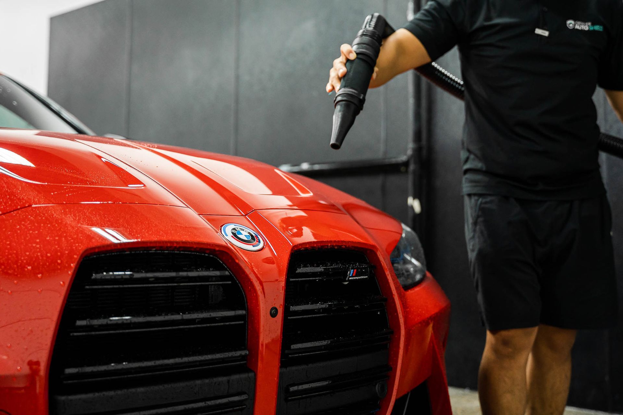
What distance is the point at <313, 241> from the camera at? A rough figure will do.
5 feet
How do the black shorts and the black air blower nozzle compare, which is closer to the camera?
the black air blower nozzle
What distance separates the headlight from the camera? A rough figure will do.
6 feet
